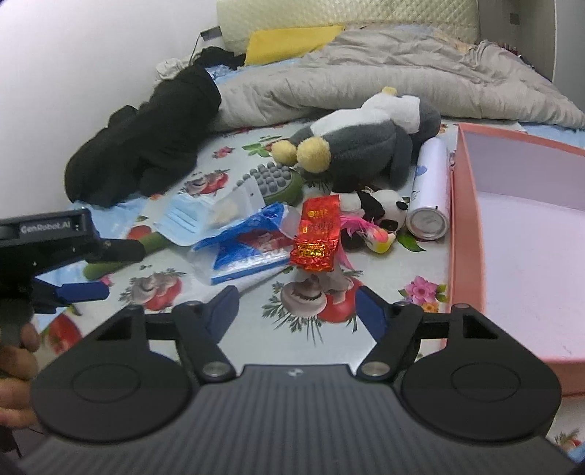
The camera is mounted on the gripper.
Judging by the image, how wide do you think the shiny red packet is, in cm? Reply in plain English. Edge to edge, the shiny red packet spans 5.2 cm.
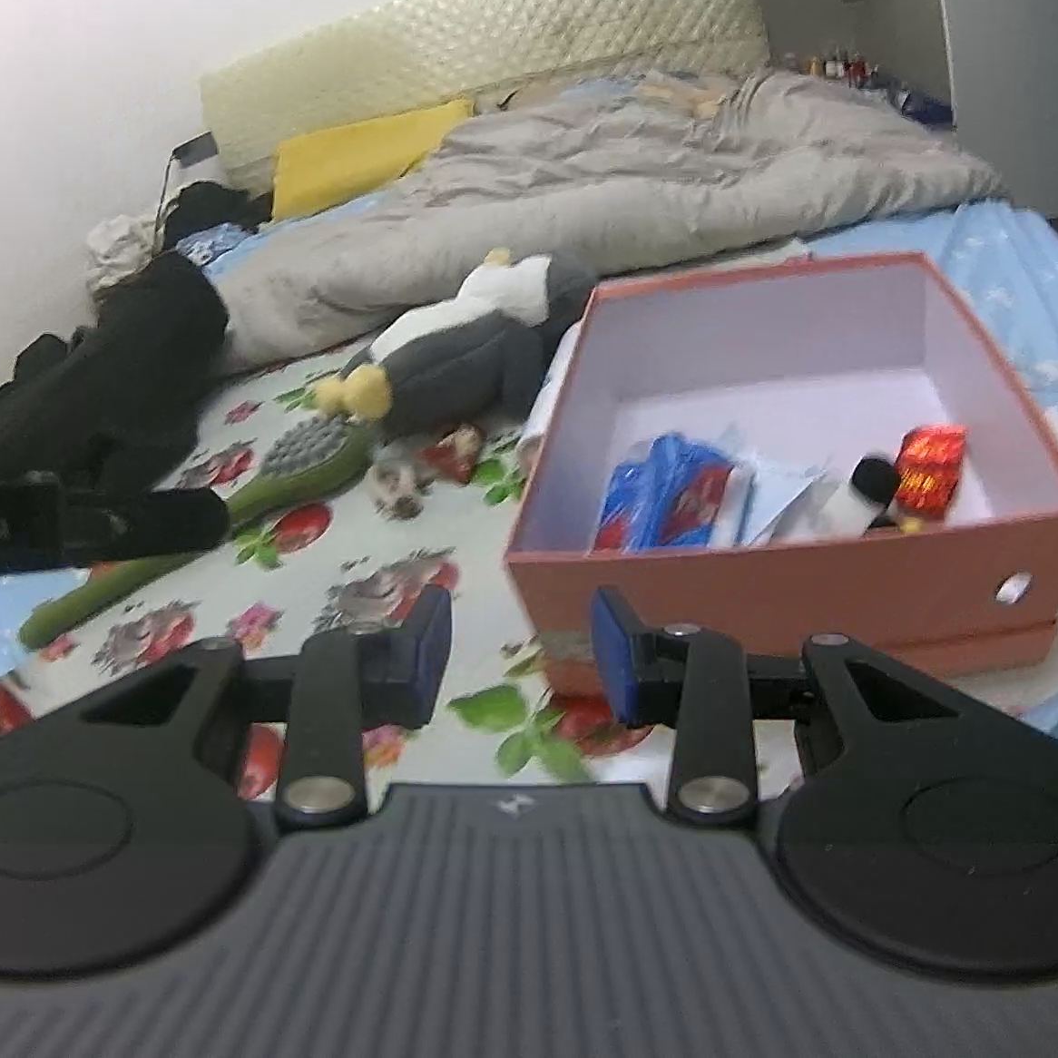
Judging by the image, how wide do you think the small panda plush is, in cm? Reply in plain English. Edge to edge, the small panda plush spans 13.9 cm.
